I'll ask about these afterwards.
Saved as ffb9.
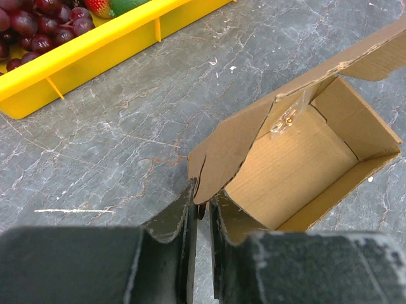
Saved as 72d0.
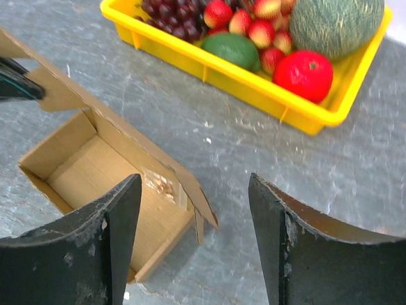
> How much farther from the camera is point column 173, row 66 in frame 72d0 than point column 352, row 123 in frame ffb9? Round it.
16 centimeters.
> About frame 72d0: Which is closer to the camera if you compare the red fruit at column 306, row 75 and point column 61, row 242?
Point column 61, row 242.
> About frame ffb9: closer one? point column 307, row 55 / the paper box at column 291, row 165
The paper box at column 291, row 165.
